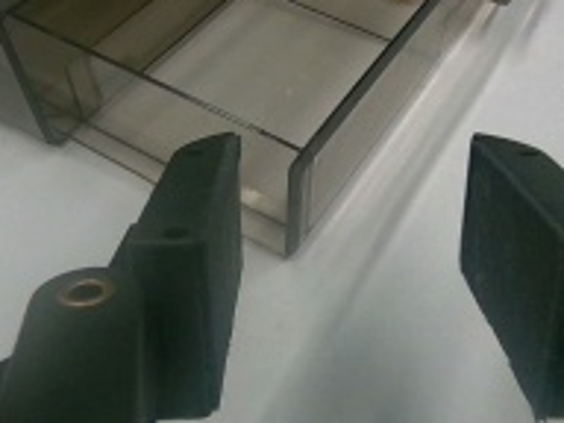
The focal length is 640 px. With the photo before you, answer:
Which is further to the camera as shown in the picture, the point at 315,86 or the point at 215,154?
the point at 315,86

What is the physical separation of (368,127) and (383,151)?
1.4 centimetres

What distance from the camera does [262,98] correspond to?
0.569 ft

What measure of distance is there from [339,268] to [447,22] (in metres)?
0.078

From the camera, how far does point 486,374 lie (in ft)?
0.402

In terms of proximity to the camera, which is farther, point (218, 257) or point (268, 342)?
point (268, 342)

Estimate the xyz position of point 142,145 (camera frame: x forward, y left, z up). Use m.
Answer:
(0.159, 0.034, 0.016)

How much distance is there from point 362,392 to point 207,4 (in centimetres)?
12.5

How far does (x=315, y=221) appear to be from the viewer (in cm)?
14.5

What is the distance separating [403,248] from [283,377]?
40 millimetres

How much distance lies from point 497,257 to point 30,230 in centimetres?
10.7

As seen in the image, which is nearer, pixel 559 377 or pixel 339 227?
pixel 559 377

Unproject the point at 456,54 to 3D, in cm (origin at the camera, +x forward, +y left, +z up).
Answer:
(18.4, -5.1, 4.6)

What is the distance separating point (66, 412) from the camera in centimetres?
5.5

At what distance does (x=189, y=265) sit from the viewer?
0.236 ft

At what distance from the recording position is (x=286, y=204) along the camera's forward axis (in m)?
0.135

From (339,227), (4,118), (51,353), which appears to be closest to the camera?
(51,353)

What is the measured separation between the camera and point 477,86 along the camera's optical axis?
6.86 inches

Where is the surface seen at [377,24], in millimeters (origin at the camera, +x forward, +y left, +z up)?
(192, -29, 57)

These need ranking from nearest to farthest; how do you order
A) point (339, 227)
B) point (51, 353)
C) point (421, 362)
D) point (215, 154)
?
point (51, 353)
point (215, 154)
point (421, 362)
point (339, 227)

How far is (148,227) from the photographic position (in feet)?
0.249

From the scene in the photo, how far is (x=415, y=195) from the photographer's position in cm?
15.1

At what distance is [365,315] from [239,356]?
0.027m
